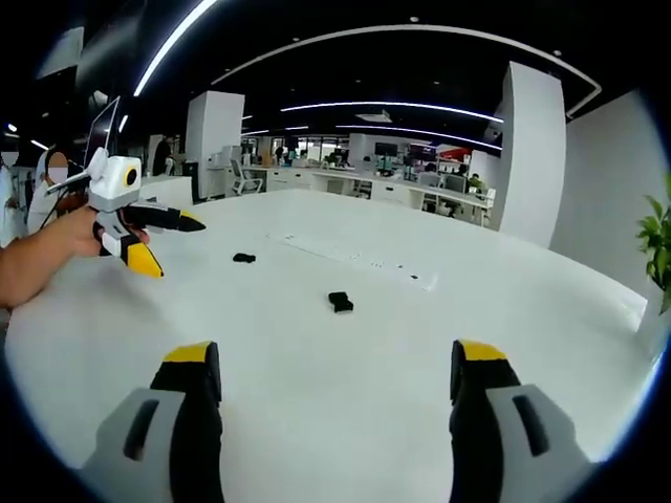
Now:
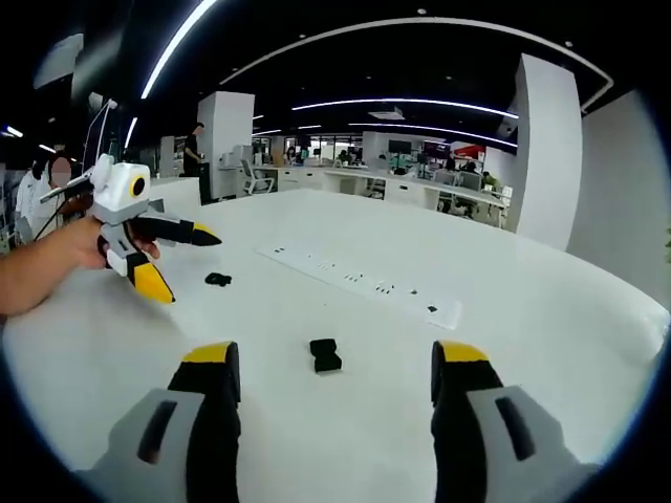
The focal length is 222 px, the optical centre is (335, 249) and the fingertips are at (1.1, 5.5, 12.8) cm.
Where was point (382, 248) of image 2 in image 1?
[374, 238]
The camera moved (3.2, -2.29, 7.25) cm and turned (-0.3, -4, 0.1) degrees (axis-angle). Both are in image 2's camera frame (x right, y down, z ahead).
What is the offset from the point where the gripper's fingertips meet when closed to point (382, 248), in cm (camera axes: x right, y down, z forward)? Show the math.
Same point in image 1: (374, 238)
Lens distortion: too large to triangulate
Depth ≈ 35.4 cm
Right of the camera = (x − centre x) × depth ÷ focal length = (382 − 335) × 35.4 ÷ 222 = 7.5 cm
Down from the camera = (y − centre y) × depth ÷ focal length = (248 − 249) × 35.4 ÷ 222 = -0.2 cm
Offset = (right, down, depth) − fingertips = (7.5, -0.2, 35.4) − (1.1, 5.5, 12.8) = (6.4, -5.7, 22.6) cm
Between the fingers? no
